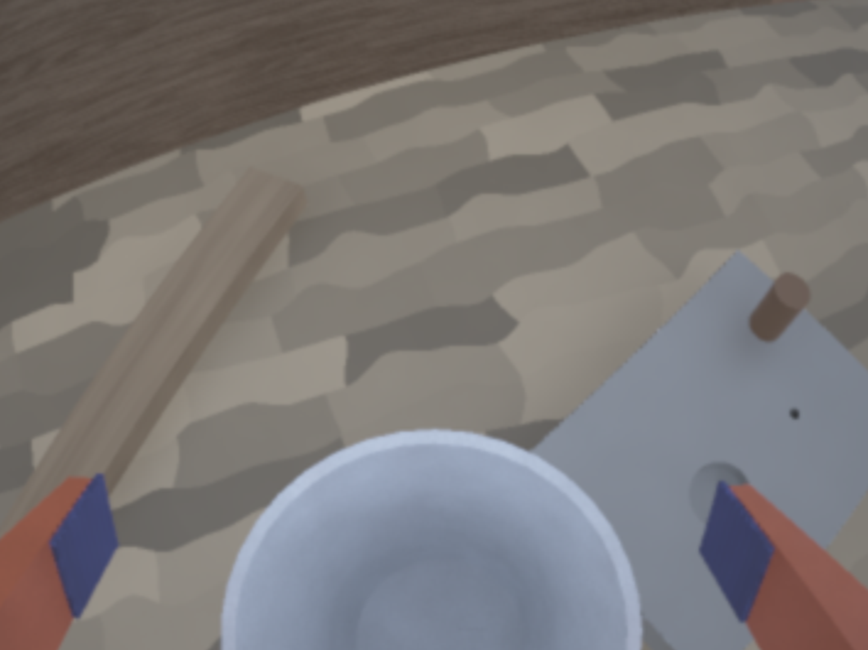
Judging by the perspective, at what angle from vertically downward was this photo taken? 27 degrees.
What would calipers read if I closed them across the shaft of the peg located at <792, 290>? 1.3cm.
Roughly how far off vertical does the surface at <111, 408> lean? 90 degrees.
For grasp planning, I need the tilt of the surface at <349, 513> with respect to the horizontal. 82 degrees.
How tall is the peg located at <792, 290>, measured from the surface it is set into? 2.4cm.
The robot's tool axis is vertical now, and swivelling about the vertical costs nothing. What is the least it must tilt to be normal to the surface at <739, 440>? 0 degrees.
